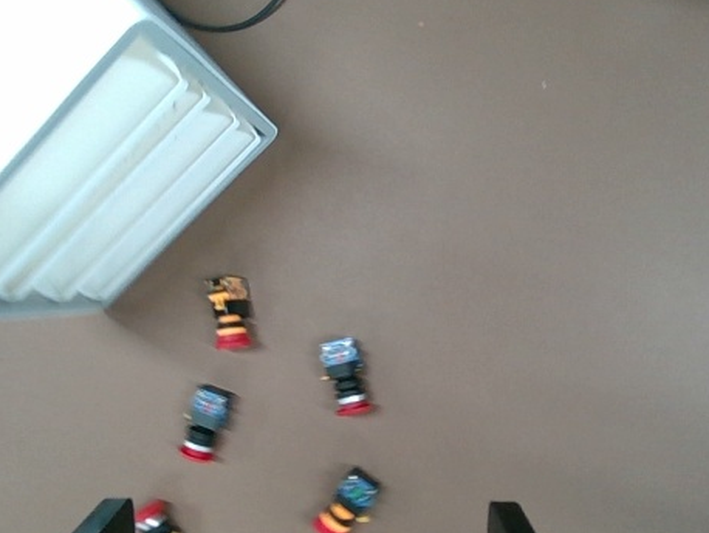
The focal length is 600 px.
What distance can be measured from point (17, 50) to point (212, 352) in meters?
0.36

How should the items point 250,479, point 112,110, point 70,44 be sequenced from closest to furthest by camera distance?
point 70,44
point 112,110
point 250,479

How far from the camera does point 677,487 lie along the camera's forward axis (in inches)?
22.55

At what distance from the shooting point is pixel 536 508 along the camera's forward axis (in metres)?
0.59

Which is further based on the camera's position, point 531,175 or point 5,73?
point 531,175

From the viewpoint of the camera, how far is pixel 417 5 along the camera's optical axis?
626 mm

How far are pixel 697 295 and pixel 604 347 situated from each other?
10.0 centimetres

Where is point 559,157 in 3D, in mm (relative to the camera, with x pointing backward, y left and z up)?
(-600, -202, 107)

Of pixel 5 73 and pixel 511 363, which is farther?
pixel 511 363

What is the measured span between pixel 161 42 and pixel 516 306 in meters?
0.40

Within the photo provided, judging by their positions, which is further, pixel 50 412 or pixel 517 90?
pixel 50 412

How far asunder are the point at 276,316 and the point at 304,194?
0.434 ft

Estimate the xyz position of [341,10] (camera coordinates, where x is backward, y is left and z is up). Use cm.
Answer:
(-63.8, 1.4, 26.4)

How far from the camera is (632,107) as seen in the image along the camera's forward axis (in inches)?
23.29

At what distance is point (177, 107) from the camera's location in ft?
1.51

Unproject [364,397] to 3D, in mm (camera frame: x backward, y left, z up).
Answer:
(-598, -10, -132)

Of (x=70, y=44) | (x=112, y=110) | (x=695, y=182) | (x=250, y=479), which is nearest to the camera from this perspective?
(x=70, y=44)

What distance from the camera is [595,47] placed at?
59.8cm

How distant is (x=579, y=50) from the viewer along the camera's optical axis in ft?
1.97

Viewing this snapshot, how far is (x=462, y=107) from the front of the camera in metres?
0.62

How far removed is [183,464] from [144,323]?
16.2 centimetres

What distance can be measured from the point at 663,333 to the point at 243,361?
0.43 metres

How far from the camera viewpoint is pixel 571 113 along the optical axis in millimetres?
600
